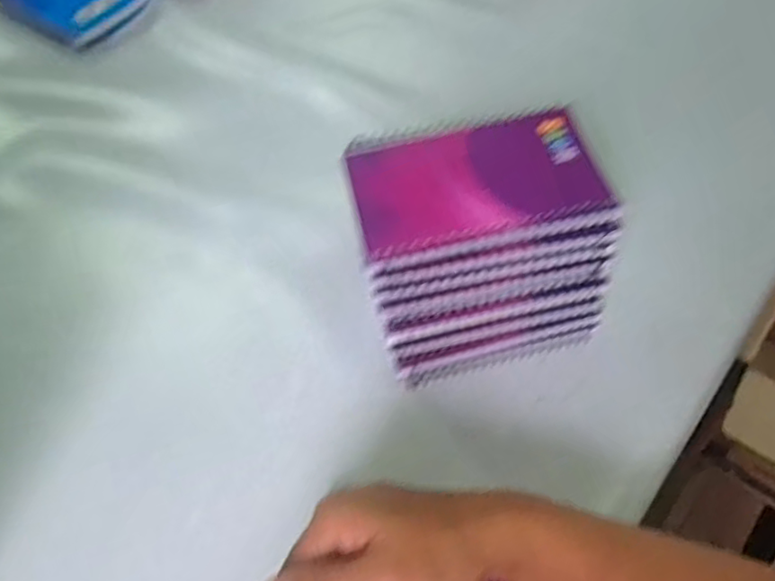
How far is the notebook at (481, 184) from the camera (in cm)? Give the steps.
Endpoints: (356, 214), (595, 162)
Actual size ≈ 12.9 cm
Apparent size = √((595 − 356)² + (214 − 162)²) = 245 px
Focal length ≈ 620 px
Depth = focal length × actual size / apparent size = 620 × 12.9 / 245 = 32.6 cm
